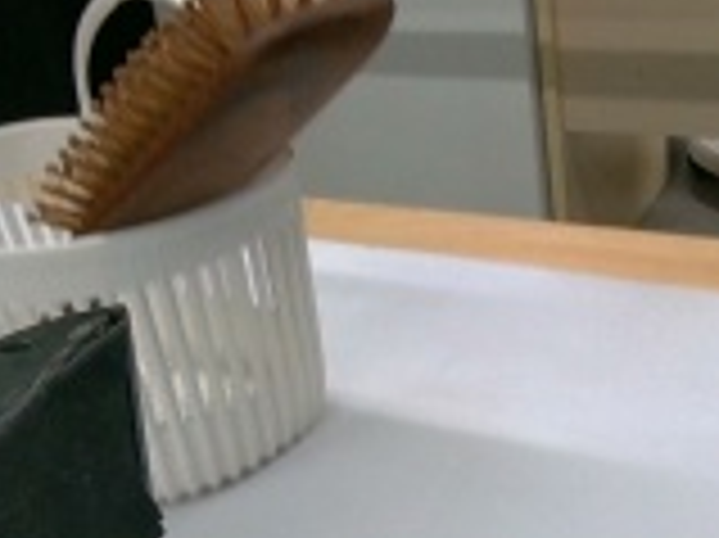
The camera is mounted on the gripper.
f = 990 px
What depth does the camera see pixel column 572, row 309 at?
Around 0.42 meters.
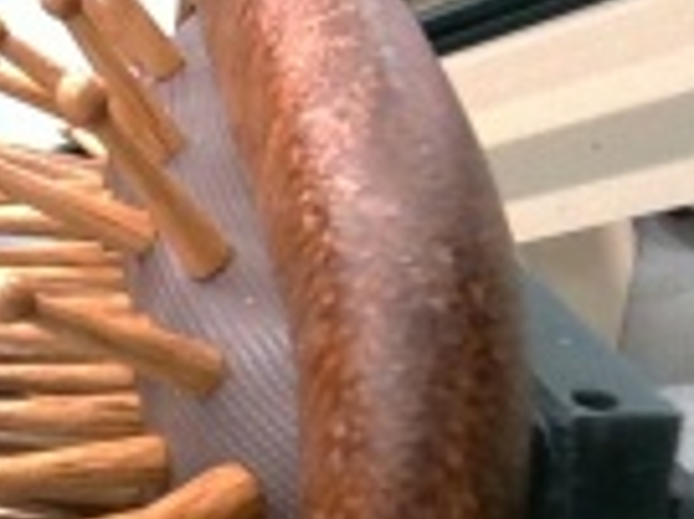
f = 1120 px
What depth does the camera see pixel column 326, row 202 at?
Around 0.07 meters.
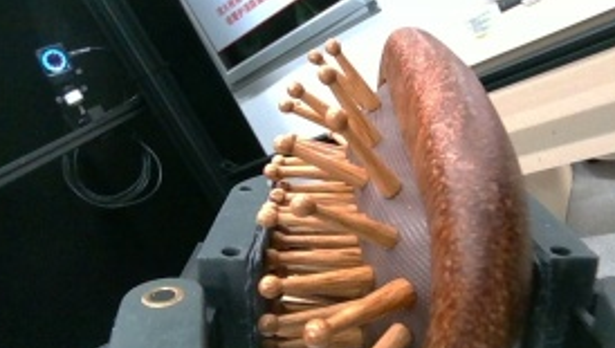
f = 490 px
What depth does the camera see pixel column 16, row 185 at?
Around 1.25 meters.
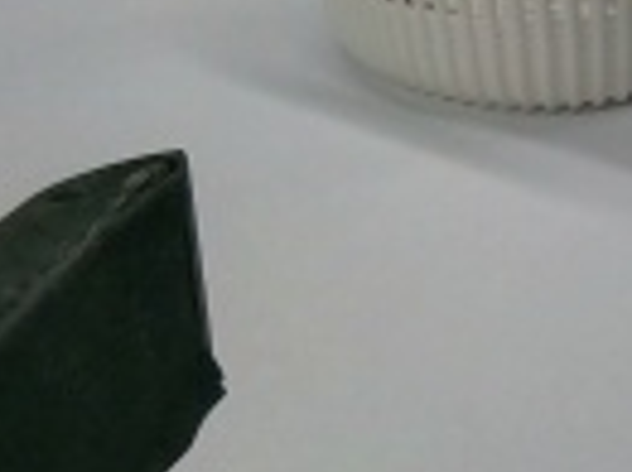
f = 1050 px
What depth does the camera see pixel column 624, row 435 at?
Around 0.19 meters.
